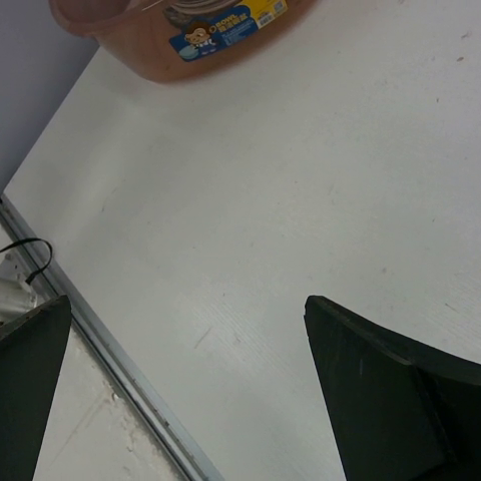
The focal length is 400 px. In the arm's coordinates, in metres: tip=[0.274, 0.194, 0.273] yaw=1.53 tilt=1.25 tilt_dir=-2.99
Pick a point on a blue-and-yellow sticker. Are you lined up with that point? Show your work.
Blue-and-yellow sticker: pixel (204, 35)
Going straight down, the gripper lands at: (337, 354)
Gap right in the image ~ -0.088 m
Gap up in the image ~ 0.375 m
Image right, in the arm's axes = (cos(yaw), sin(yaw)) = (cos(1.53), sin(1.53)) = (0.041, 0.999)
Image up, in the arm's axes = (-sin(yaw), cos(yaw)) = (-0.999, 0.041)
Move = gap right * image right + gap up * image up = -0.088 * (0.041, 0.999) + 0.375 * (-0.999, 0.041) = (-0.378, -0.073) m
New position = tip + move = (0.274, 0.194) + (-0.378, -0.073) = (-0.104, 0.121) m
Distance to move = sqrt((-0.378)**2 + (-0.073)**2) = 0.385 m
Lined up (within 0.02 m)? 0.385 >= 0.02, so no
